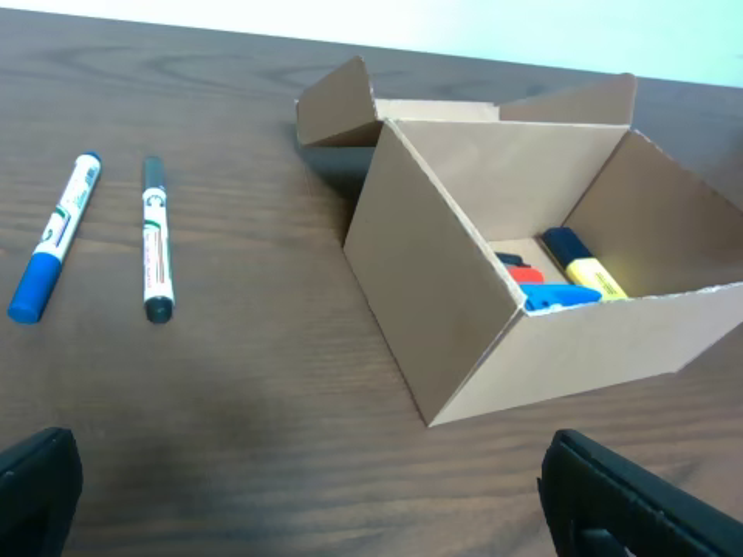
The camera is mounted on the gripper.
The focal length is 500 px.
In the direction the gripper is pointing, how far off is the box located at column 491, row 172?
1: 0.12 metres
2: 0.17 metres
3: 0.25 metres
3

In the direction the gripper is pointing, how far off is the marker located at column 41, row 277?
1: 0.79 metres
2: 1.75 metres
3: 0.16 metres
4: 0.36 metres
3

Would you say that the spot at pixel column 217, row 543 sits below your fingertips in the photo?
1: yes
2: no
1

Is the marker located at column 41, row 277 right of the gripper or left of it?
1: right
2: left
2

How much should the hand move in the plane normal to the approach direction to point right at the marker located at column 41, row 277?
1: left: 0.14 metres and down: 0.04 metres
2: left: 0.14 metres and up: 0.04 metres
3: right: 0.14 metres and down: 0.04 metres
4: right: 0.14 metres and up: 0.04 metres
1

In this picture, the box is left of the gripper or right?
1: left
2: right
2

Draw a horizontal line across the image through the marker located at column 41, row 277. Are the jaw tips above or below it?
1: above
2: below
2

